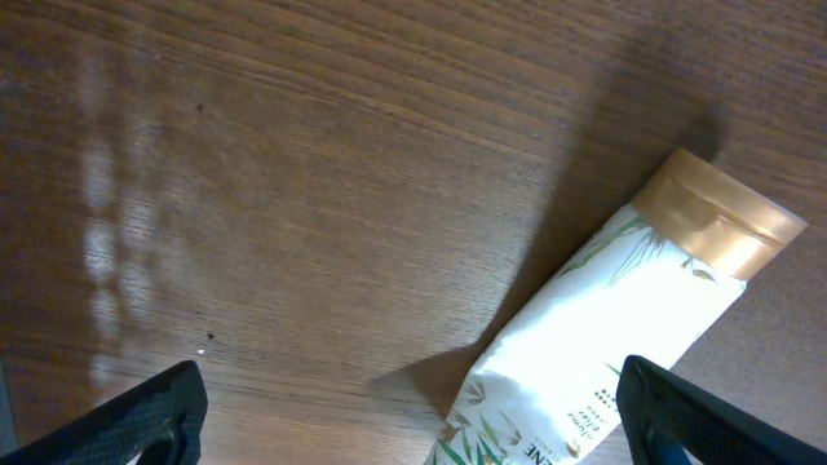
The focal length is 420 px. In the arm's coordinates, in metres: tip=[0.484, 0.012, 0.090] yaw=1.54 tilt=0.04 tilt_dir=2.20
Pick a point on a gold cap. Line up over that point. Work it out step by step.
Gold cap: at (725, 224)
Where the gripper would land: (405, 220)
Offset right in the picture ~ 0.102 m
Offset up in the picture ~ 0.018 m
Picture right, in the arm's axes = (cos(yaw), sin(yaw)) = (cos(1.54), sin(1.54)) = (0.031, 1.000)
Picture up, in the arm's axes = (-sin(yaw), cos(yaw)) = (-1.000, 0.031)
Move = offset right * picture right + offset up * picture up = 0.102 * (0.031, 1.000) + 0.018 * (-1.000, 0.031) = (-0.015, 0.103) m
Target = tip + move = (0.484, 0.012) + (-0.015, 0.103) = (0.469, 0.115) m
Distance to move = sqrt((-0.015)**2 + 0.103**2) = 0.104 m
Lined up to begin with (within 0.02 m)? 0.104 >= 0.02, so no
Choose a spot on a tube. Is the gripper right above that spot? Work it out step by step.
Tube: at (662, 270)
Where the gripper would land: (405, 220)
Offset right in the picture ~ 0.089 m
Offset up in the picture ~ -0.001 m
Picture right, in the arm's axes = (cos(yaw), sin(yaw)) = (cos(1.54), sin(1.54)) = (0.031, 1.000)
Picture up, in the arm's axes = (-sin(yaw), cos(yaw)) = (-1.000, 0.031)
Move = offset right * picture right + offset up * picture up = 0.089 * (0.031, 1.000) + (-0.001) * (-1.000, 0.031) = (0.004, 0.089) m
Target = tip + move = (0.484, 0.012) + (0.004, 0.089) = (0.488, 0.101) m
Distance to move = sqrt(0.004**2 + 0.089**2) = 0.089 m
Lined up (within 0.02 m)? 0.089 >= 0.02, so no
